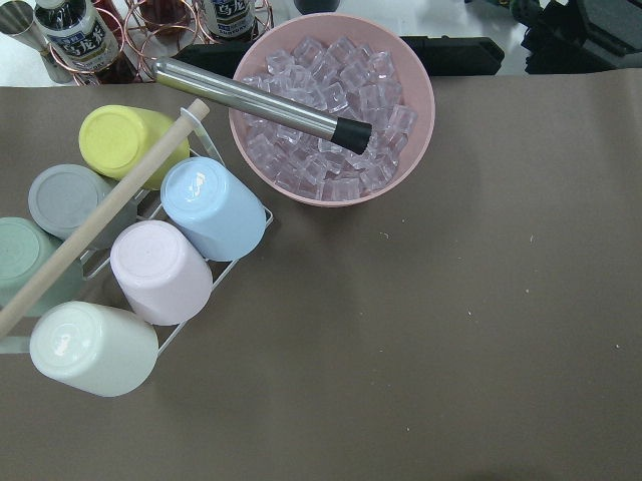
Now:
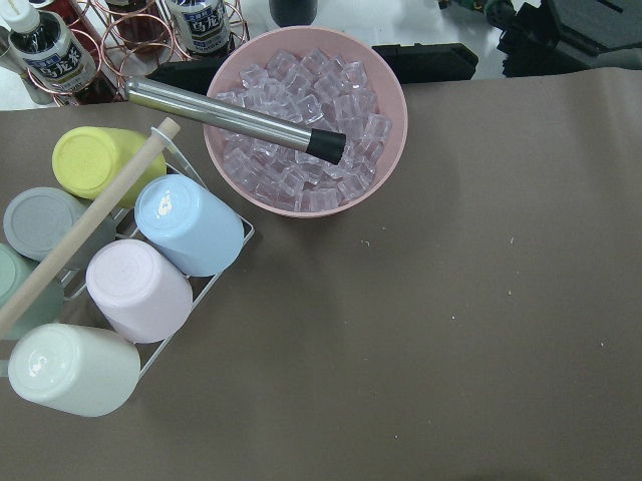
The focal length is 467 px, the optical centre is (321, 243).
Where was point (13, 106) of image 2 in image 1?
[31, 83]
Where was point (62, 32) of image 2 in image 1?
[87, 10]
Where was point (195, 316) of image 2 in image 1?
[211, 301]
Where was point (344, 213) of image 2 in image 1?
[365, 205]
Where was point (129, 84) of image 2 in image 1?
[157, 65]
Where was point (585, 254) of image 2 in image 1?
[603, 255]
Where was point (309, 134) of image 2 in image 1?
[335, 123]
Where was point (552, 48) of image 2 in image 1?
[578, 47]
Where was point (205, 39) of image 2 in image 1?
[230, 23]
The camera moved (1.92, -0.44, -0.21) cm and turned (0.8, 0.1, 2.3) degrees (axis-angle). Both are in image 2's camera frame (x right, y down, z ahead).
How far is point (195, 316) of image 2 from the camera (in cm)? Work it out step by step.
Match in image 1: (211, 301)
Lens distortion: small
With the camera's turn undone = (211, 301) rotated by (-0.8, -0.1, -2.3) degrees = (212, 312)
Disparity in x = 212 − 195 = 17 px
Pixels from centre = 212 − 321 = -109 px
Depth = (focal length × move right − pixels from centre × move ahead) ÷ disparity = (467 × 1.92 − (-109) × (-0.21)) ÷ 17 = (896.64 − 22.89) ÷ 17 = 873.75 ÷ 17 = 51.4 cm
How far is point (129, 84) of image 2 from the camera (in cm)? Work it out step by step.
Match in image 1: (157, 65)
Lens distortion: small
With the camera's turn undone = (157, 65) rotated by (-0.8, -0.1, -2.3) degrees = (150, 79)
Disparity in x = 150 − 129 = 21 px
Pixels from centre = 150 − 321 = -171 px
Depth = (focal length × move right − pixels from centre × move ahead) ÷ disparity = (467 × 1.92 − (-171) × (-0.21)) ÷ 21 = (896.64 − 35.91) ÷ 21 = 860.73 ÷ 21 = 41.0 cm
